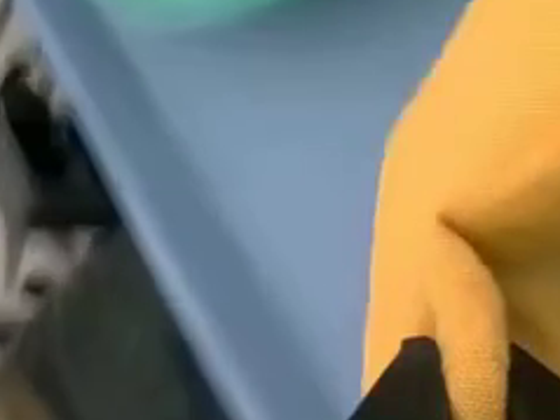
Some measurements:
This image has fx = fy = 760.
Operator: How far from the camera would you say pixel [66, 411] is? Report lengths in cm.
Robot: 65.5 centimetres
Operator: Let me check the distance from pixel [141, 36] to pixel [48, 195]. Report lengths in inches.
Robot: 3.0 inches
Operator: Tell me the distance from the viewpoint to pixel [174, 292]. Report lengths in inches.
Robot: 10.5 inches
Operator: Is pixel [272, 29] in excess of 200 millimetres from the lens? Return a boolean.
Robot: true
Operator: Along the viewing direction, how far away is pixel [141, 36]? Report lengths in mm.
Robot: 314 millimetres
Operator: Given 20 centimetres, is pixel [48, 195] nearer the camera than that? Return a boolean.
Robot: false
